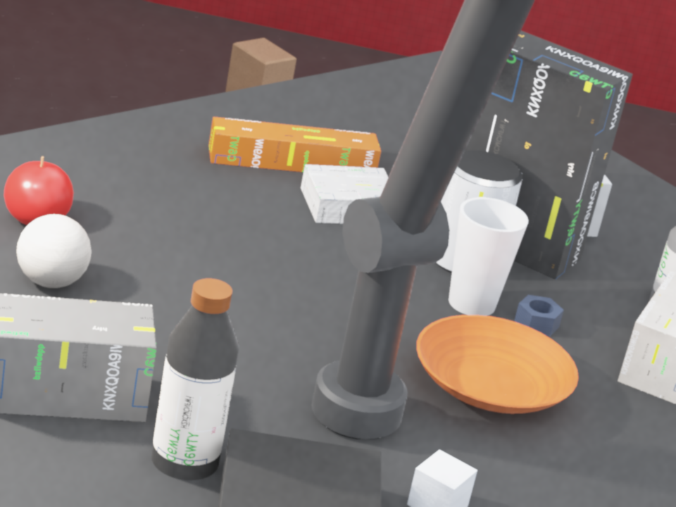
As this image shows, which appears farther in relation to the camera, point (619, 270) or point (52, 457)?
point (619, 270)

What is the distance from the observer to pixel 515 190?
5.586ft

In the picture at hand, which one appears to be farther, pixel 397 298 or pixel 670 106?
pixel 670 106

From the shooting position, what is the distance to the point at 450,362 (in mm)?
1584

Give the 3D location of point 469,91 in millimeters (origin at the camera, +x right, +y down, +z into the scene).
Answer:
(97, -119, 1278)

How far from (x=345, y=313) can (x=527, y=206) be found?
9.53 inches

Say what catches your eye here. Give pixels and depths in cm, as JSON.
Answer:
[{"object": "ball", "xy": [53, 251], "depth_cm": 154.4}, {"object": "bottle", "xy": [196, 386], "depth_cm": 132.9}]

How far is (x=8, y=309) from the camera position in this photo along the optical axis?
1.404 meters

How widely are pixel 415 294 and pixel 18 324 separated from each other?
0.450 m

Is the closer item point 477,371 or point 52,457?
point 52,457

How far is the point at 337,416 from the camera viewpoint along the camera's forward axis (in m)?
1.452

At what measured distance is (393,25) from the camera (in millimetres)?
4571

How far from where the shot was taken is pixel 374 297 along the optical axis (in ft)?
4.624

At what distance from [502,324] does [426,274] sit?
0.448 feet

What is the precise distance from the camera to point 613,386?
1607 mm

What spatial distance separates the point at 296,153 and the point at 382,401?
0.477 metres

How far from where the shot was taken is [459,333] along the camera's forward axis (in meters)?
1.608

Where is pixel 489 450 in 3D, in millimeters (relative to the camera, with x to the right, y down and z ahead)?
(130, 168, 1482)
